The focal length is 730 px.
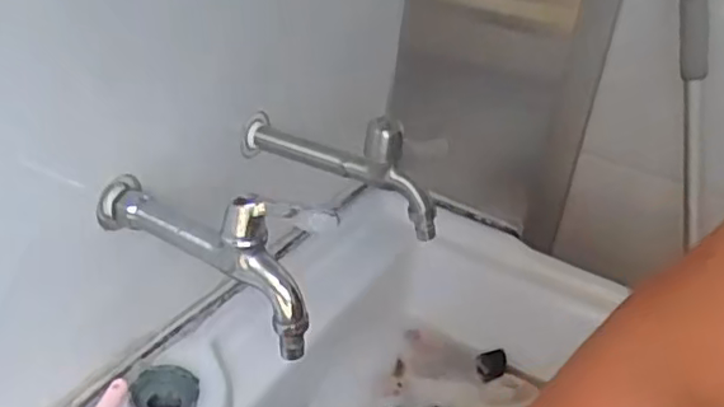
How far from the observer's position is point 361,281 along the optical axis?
2.714ft

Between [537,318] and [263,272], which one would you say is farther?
[537,318]

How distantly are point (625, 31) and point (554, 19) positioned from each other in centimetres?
19.3

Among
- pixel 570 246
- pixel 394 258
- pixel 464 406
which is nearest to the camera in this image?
pixel 464 406

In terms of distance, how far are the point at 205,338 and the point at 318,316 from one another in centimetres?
20.2

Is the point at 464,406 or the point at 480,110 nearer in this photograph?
the point at 464,406

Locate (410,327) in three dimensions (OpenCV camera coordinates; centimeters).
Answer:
(5.7, 14.5, 86.1)

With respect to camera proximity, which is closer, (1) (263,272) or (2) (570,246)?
(1) (263,272)

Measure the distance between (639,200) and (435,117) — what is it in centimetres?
31.9

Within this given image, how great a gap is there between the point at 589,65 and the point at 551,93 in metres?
0.22

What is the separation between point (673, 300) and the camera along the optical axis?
35.5cm

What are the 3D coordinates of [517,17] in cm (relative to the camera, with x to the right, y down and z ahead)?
(23.5, -28.1, 110.7)

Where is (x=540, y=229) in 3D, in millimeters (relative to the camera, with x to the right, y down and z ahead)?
(247, 36, 1016)

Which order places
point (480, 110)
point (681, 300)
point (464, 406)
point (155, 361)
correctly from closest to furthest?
point (681, 300) → point (155, 361) → point (464, 406) → point (480, 110)

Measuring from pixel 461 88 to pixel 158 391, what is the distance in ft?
2.33

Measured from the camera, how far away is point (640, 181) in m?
1.00

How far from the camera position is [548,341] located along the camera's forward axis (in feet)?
2.71

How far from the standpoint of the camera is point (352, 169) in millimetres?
588

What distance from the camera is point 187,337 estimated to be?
62.1 centimetres

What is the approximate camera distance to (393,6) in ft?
3.95

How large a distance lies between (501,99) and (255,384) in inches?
27.06

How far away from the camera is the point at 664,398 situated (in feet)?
1.13

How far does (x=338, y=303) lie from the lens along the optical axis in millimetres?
815
